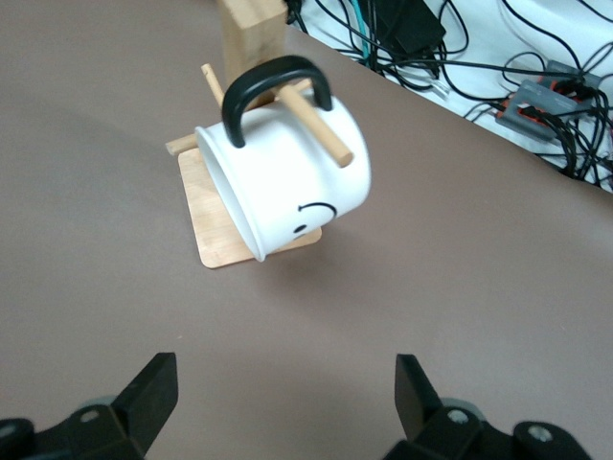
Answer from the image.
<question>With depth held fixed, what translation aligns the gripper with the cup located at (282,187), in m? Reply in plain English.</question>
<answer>Approximately 0.005 meters left and 0.084 meters up.</answer>
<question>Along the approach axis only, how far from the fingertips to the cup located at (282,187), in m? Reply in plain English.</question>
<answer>0.055 meters from the fingertips.</answer>
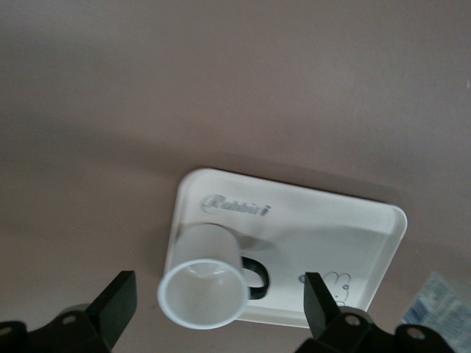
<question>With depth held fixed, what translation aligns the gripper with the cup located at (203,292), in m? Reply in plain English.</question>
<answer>Approximately 0.032 meters left and 0.093 meters down.</answer>
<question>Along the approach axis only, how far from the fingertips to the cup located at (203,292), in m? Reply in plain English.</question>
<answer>0.180 meters from the fingertips.</answer>
